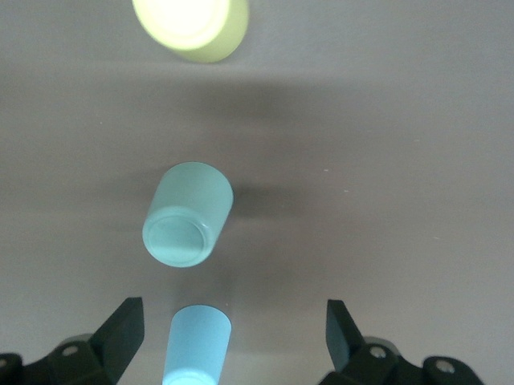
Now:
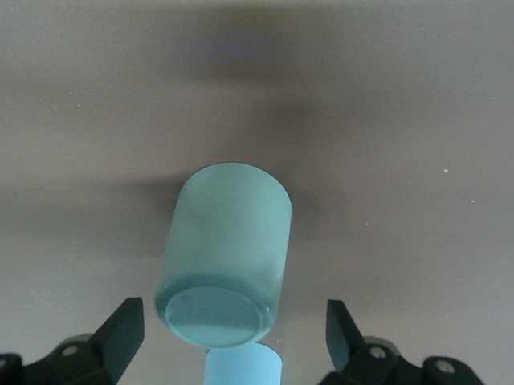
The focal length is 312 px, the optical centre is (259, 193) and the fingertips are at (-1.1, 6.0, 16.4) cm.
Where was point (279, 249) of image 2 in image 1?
[221, 209]
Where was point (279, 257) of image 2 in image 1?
[220, 214]
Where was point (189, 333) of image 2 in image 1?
[161, 252]
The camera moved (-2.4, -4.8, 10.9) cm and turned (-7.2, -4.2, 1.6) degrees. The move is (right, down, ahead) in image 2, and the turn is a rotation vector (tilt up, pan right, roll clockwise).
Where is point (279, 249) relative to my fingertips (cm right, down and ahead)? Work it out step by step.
Match in image 1: (221, 209)
Lens distortion: small
Without the rotation = (221, 209) rotated by (7.2, 4.2, -1.6) degrees = (244, 170)
Disparity in y = 170 - 249 = -79 px
Pixels from centre = 170 - 193 = -23 px
Depth = (focal length * move down - pixels from centre * move ahead) / disparity = (312 * (-4.8) - (-23) * 10.9) / (-79) = (-1497.6 - (-250.7)) / (-79) = -1246.9 / (-79) = 15.8 cm
Right of the camera = (x - centre x) * depth / focal length = (279 - 259) * 15.8 / 312 = 1.0 cm
Down from the camera = (y - centre y) * depth / focal length = (249 - 193) * 15.8 / 312 = 2.8 cm
From the fingertips = (right, down, depth) - fingertips = (1.0, 2.8, 15.8) - (-1.1, 6.0, 16.4) = (2.1, -3.2, -0.6) cm
Between the fingers? no
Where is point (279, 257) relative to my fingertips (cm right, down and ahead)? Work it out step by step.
Match in image 1: (220, 214)
Lens distortion: small
Without the rotation = (220, 214) rotated by (7.2, 4.2, -1.6) degrees = (243, 175)
Disparity in y = 175 - 257 = -82 px
Pixels from centre = 175 - 193 = -18 px
Depth = (focal length * move down - pixels from centre * move ahead) / disparity = (312 * (-4.8) - (-18) * 10.9) / (-82) = (-1497.6 - (-196.2)) / (-82) = -1301.4 / (-82) = 15.9 cm
Right of the camera = (x - centre x) * depth / focal length = (279 - 259) * 15.9 / 312 = 1.0 cm
Down from the camera = (y - centre y) * depth / focal length = (257 - 193) * 15.9 / 312 = 3.3 cm
From the fingertips = (right, down, depth) - fingertips = (1.0, 3.3, 15.9) - (-1.1, 6.0, 16.4) = (2.1, -2.7, -0.5) cm
Between the fingers? no
